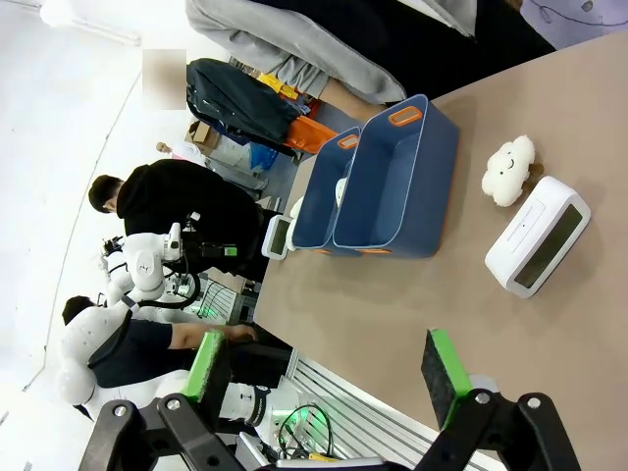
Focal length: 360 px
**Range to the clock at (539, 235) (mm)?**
around 321 millimetres

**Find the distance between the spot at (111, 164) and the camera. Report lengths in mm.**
around 4355 millimetres

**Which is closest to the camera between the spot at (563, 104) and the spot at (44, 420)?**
the spot at (563, 104)

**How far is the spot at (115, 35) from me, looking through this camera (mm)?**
around 3804 millimetres

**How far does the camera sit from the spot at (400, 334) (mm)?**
around 561 millimetres

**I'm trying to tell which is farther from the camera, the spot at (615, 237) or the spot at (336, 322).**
the spot at (336, 322)

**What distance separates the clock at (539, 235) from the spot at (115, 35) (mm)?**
around 5409 millimetres

